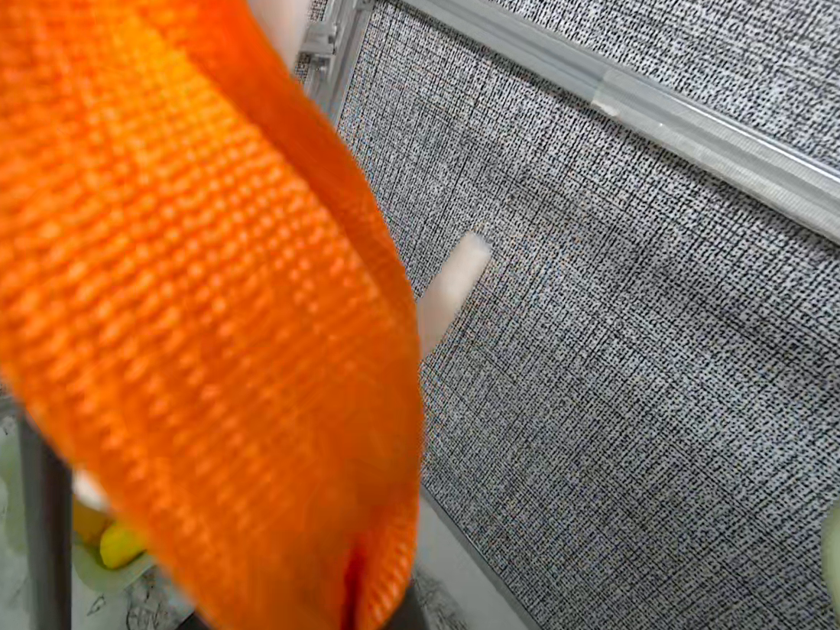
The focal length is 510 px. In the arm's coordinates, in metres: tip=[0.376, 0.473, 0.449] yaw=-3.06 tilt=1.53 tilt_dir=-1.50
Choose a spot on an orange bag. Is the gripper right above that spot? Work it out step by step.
Orange bag: at (121, 189)
Where the gripper would land: below the image
Offset right in the image: about -0.043 m
Offset up in the image: about -0.013 m (measured parallel to the ground, though from here the point appears above the landing spot)
Image right, in the arm's axes = (cos(yaw), sin(yaw)) = (cos(-3.06), sin(-3.06)) = (-0.997, -0.082)
Image up, in the arm's axes = (-sin(yaw), cos(yaw)) = (0.082, -0.997)
Move = offset right * image right + offset up * image up = -0.043 * (-0.997, -0.082) + (-0.013) * (0.082, -0.997) = (0.042, 0.016) m
New position = tip + move = (0.376, 0.473) + (0.042, 0.016) = (0.418, 0.489) m
Length of the move = sqrt(0.042^2 + 0.016^2) = 0.045 m
Lined up (within 0.02 m)? 0.045 >= 0.02, so no
